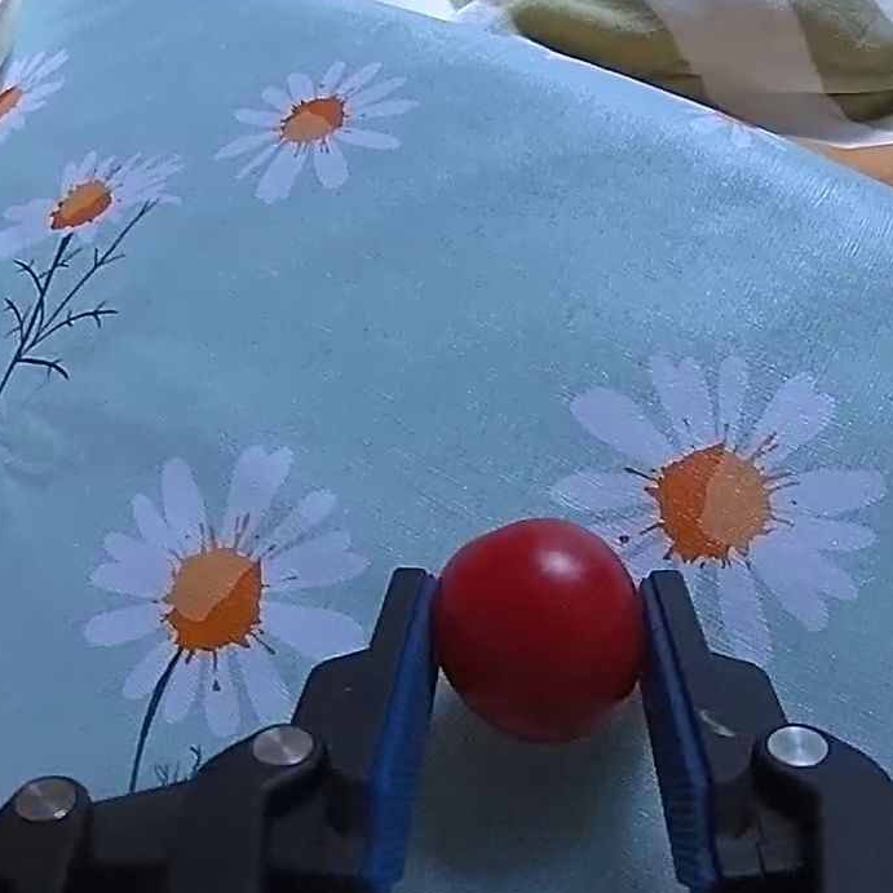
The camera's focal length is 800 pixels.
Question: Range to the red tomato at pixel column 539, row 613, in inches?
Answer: The estimated depth of the red tomato at pixel column 539, row 613 from the camera is 4.1 in.

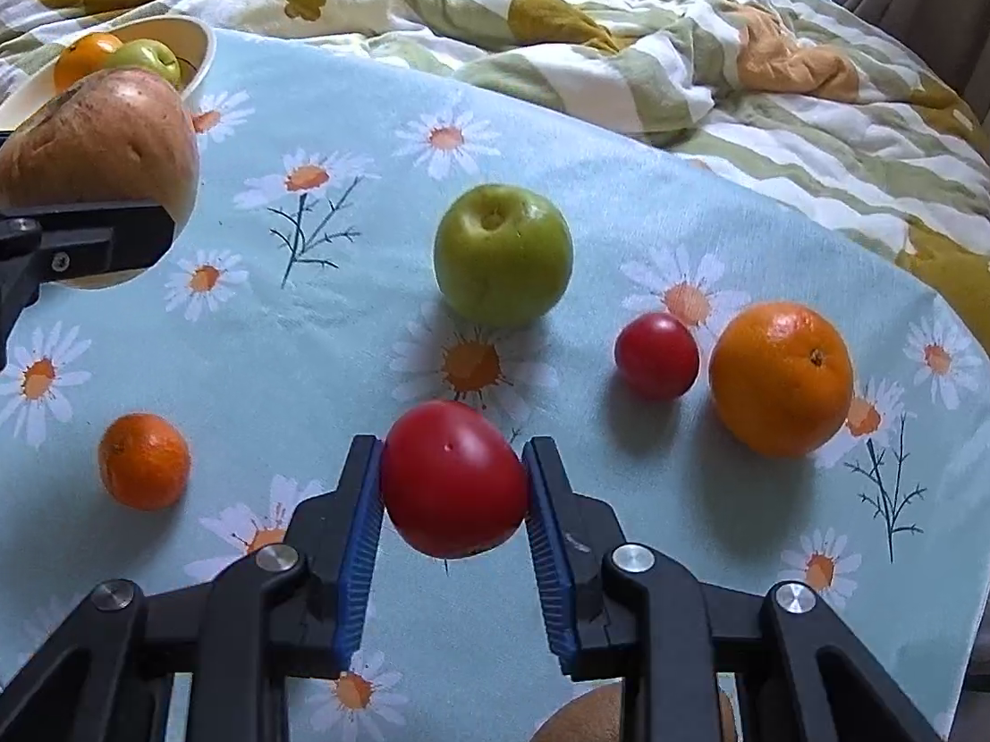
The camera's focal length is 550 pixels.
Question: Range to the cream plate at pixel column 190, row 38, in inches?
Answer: The estimated depth of the cream plate at pixel column 190, row 38 from the camera is 12.3 in.

